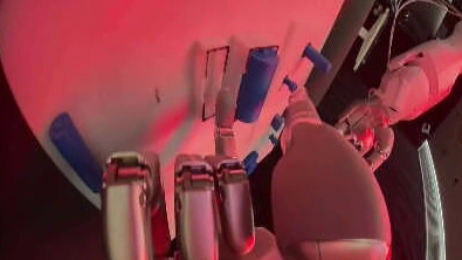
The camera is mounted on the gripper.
width (the blue cylinder seen at (x=256, y=84)) (m): 0.027
the blue cylinder seen at (x=256, y=84) camera range (m): 0.134
